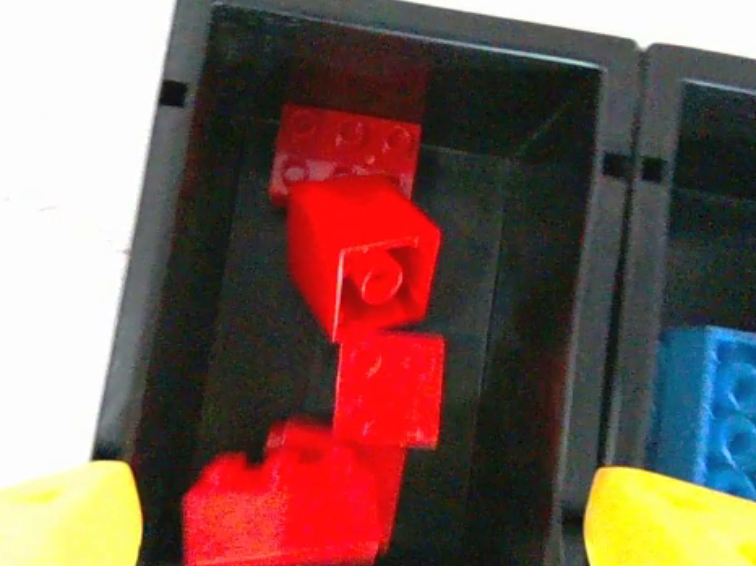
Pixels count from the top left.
**Suppose the blue lego @ (742,427) is dragged straight away from the small red studded plastic brick @ (305,435). Which way does it move in the camera's view, right or left? Format: JSON**
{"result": "right"}

**In image pixels, stepping by dx = x of the small red studded plastic brick @ (305,435) minus x of the blue lego @ (742,427) moves you which way, right or left? Format: JSON**
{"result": "left"}

**If each object's y is its pixel distance from the top edge of the image, which is farther from zero, the binned red lego @ (320,143) or the small red studded plastic brick @ (305,435)? Format: JSON**
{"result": "the small red studded plastic brick"}

